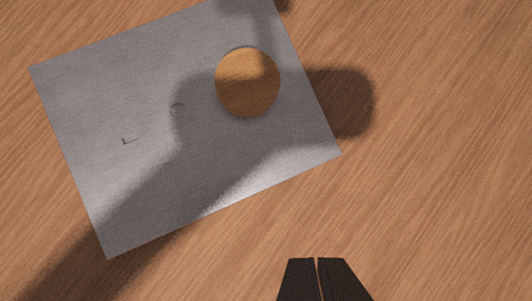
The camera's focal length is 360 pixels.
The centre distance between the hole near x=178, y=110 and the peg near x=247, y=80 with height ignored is 6 centimetres.
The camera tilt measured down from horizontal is 83 degrees.
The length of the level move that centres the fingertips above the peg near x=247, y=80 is 10 centimetres.
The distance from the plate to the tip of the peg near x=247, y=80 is 2 centimetres.
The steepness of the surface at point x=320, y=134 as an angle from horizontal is 0 degrees.
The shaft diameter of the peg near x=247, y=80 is 5 centimetres.
